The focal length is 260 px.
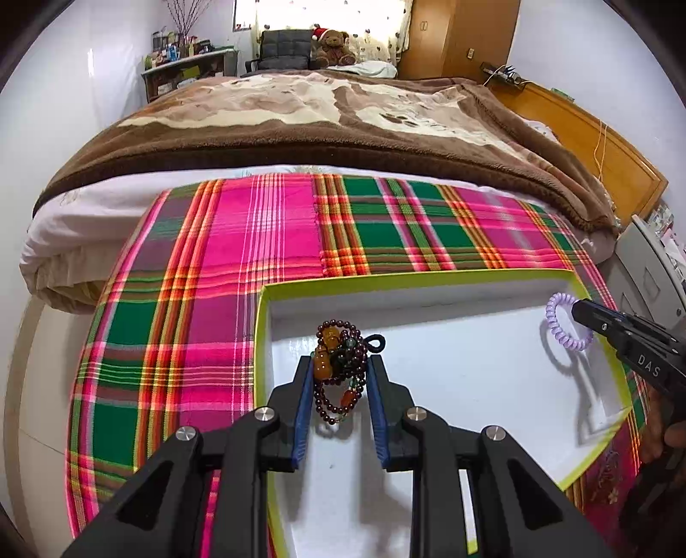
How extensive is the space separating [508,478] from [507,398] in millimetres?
120

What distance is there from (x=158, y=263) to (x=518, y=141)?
4.181ft

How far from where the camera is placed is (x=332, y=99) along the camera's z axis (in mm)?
753

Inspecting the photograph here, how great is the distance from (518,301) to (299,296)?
0.594 feet

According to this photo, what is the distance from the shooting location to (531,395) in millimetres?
140

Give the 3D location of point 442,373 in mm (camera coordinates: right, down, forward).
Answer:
(63, 48, 147)

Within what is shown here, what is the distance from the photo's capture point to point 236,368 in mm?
139

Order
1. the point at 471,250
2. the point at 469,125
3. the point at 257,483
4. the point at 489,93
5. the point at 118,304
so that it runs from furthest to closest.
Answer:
1. the point at 489,93
2. the point at 469,125
3. the point at 471,250
4. the point at 118,304
5. the point at 257,483

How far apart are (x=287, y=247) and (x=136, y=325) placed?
127 millimetres

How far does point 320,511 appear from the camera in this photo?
0.318ft

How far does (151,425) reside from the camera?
0.108m

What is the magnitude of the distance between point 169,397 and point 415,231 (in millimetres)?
228

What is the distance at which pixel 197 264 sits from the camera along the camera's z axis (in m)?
0.179

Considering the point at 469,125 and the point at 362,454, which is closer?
the point at 362,454

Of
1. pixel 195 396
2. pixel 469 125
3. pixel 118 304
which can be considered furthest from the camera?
pixel 469 125

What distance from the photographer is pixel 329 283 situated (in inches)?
5.69

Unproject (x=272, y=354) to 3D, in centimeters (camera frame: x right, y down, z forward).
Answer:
(-3.8, 3.4, 14.5)

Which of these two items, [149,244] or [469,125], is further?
[469,125]

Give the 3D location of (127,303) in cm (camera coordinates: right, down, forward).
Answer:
(-15.6, 0.6, 14.8)

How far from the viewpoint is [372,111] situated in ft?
2.181

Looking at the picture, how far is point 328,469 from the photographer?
0.111 m

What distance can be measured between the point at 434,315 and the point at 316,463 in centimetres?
11.9
